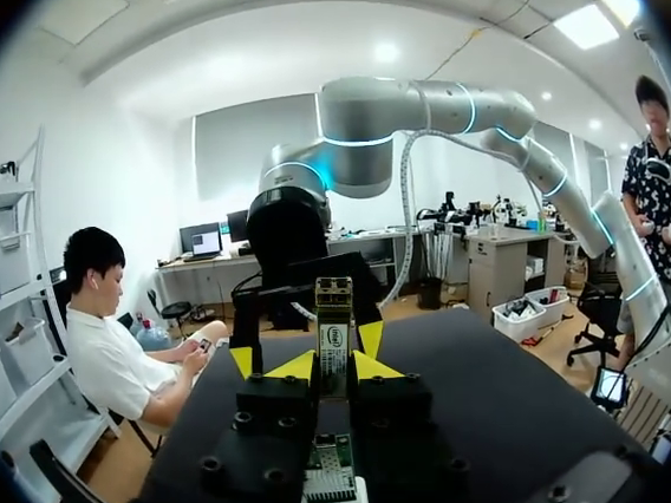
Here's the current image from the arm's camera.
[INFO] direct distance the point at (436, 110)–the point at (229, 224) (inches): 108.3
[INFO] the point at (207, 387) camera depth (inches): 15.6
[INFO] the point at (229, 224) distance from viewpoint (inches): 105.7
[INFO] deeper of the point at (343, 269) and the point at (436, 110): point at (436, 110)
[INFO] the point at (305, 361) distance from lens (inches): 4.0
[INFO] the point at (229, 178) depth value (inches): 111.2
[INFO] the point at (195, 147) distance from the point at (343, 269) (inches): 133.8
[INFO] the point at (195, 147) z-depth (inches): 106.5
